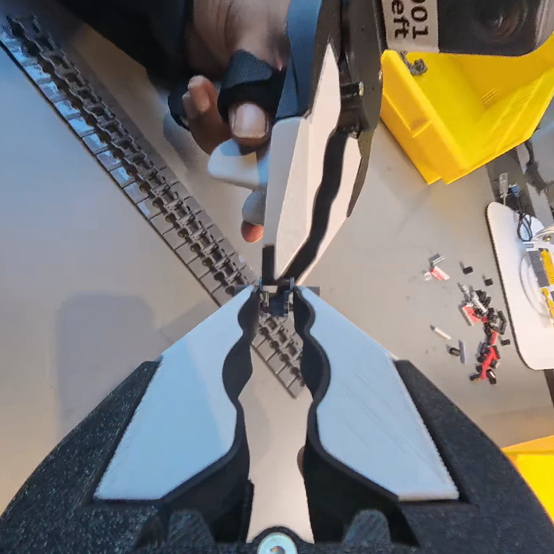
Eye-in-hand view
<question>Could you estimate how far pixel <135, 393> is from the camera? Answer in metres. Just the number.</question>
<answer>0.081</answer>
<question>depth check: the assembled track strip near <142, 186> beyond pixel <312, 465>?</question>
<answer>yes</answer>
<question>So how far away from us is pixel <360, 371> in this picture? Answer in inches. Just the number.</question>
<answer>3.5</answer>
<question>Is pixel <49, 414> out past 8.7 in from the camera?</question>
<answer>no</answer>
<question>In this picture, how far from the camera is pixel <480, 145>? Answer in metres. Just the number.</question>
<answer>0.421</answer>
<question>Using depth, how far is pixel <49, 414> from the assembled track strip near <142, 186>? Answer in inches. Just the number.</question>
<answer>5.8</answer>
